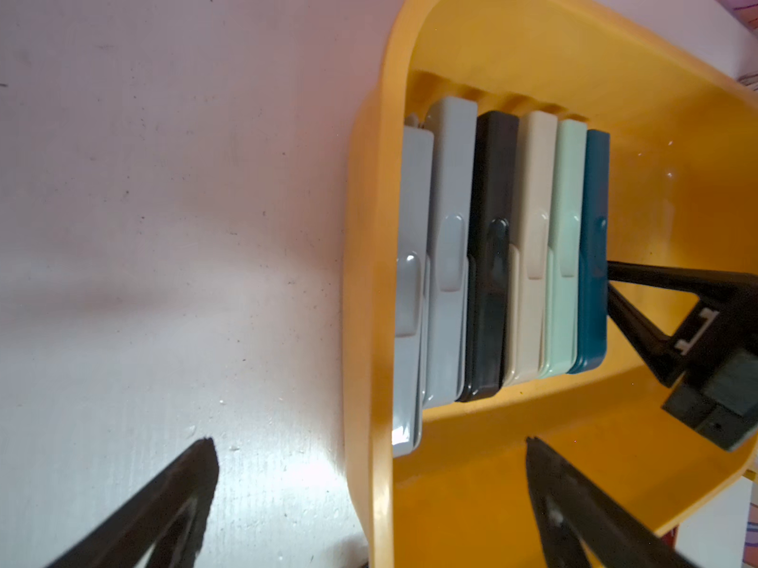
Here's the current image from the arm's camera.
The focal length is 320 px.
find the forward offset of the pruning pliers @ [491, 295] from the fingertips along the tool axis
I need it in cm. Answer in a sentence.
Projected onto the approach axis, the distance from the fingertips to the pruning pliers @ [491, 295] comes to 8.0 centimetres.

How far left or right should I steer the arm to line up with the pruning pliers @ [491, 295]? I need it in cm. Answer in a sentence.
The TCP must translate sideways to align with the pruning pliers @ [491, 295], by 6.4 centimetres to the right.

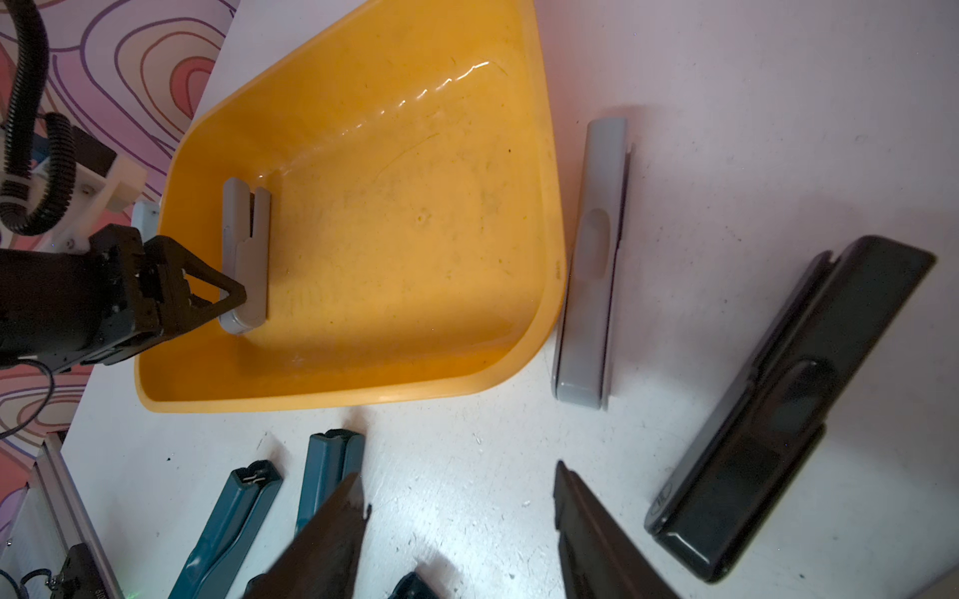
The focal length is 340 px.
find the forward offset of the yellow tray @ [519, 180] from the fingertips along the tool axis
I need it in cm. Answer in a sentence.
Projected onto the approach axis, the distance from the fingertips to the yellow tray @ [519, 180] comes to 18.1 centimetres.

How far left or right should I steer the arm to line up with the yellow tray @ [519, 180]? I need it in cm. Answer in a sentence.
The TCP must translate sideways to align with the yellow tray @ [519, 180], by 3.4 centimetres to the right.

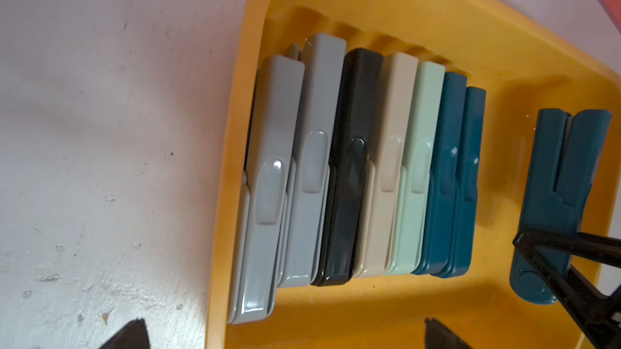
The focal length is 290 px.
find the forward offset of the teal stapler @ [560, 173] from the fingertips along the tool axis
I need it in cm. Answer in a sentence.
Projected onto the approach axis, the distance from the fingertips to the teal stapler @ [560, 173] comes to 13.2 centimetres.

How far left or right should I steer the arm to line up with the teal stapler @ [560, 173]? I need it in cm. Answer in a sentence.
The TCP must translate sideways to align with the teal stapler @ [560, 173], by 21.3 centimetres to the right.

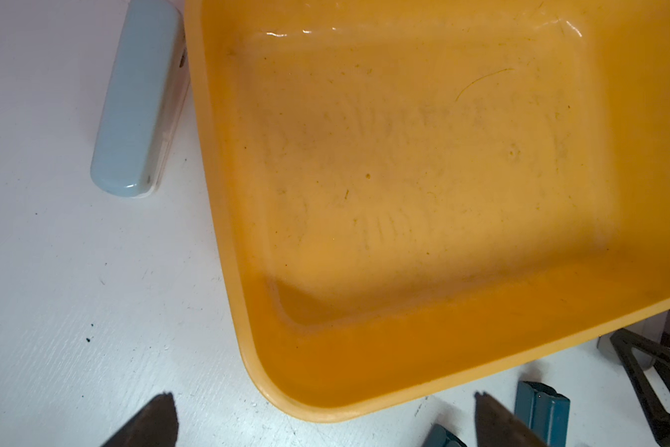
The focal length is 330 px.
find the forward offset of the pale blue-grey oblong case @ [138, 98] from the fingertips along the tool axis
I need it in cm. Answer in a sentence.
Projected onto the approach axis, the distance from the fingertips to the pale blue-grey oblong case @ [138, 98] comes to 12.9 centimetres.

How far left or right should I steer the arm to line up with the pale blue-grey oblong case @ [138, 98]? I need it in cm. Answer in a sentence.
The TCP must translate sideways to align with the pale blue-grey oblong case @ [138, 98], by 9.8 centimetres to the left.

